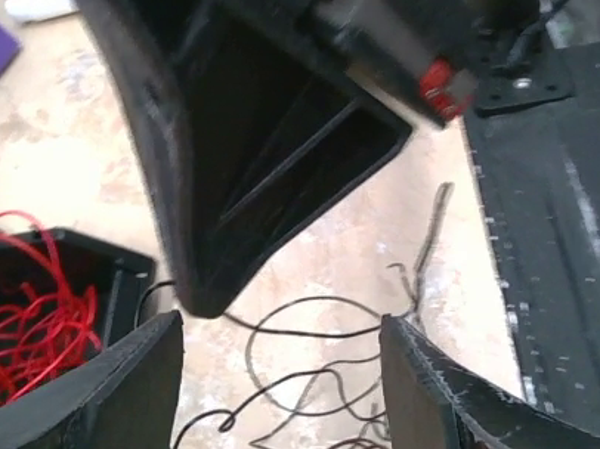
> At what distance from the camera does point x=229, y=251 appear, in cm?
15.5 cm.
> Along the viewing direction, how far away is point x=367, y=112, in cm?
Depth: 14.3 cm.
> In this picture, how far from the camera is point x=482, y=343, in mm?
345 mm from the camera.
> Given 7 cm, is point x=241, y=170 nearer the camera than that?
No.
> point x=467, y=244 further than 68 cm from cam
No.
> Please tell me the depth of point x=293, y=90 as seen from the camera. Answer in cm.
I'd say 13.2 cm.
